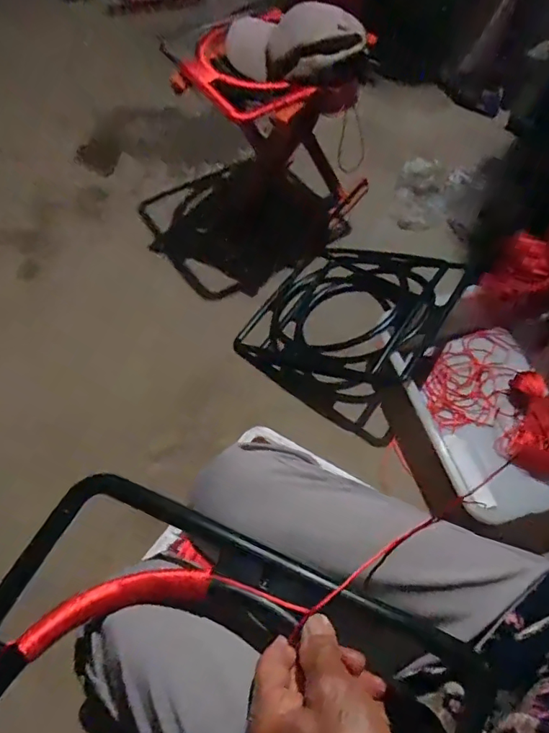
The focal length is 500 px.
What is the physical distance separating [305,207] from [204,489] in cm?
100.3

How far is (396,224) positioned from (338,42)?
1.430 ft

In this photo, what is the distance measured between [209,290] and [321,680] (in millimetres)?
952

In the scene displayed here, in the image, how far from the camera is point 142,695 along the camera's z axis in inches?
12.08

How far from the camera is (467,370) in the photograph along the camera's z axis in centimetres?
90.7

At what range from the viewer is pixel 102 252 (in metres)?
1.213

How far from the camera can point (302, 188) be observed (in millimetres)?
1256

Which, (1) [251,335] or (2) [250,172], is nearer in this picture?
(1) [251,335]

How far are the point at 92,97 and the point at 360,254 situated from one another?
2.636ft

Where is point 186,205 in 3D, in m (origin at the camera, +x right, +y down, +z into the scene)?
(-0.210, -0.392, 1.321)

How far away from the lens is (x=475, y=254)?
3.057ft

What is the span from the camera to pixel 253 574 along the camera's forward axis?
356mm

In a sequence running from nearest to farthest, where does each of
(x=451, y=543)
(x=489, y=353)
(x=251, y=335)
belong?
1. (x=451, y=543)
2. (x=489, y=353)
3. (x=251, y=335)

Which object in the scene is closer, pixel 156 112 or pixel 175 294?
pixel 175 294

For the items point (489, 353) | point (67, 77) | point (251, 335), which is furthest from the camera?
point (67, 77)

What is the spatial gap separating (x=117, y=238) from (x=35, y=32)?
18.43 inches

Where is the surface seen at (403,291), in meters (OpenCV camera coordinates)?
(0.259, -0.147, 0.995)

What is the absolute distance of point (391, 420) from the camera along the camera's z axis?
85.2 centimetres

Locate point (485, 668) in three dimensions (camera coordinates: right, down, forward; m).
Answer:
(0.141, 0.202, 0.303)

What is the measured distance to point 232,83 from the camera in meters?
0.962

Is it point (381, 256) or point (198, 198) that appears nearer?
point (381, 256)

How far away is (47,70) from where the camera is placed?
50.99 inches

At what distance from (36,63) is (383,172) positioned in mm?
828
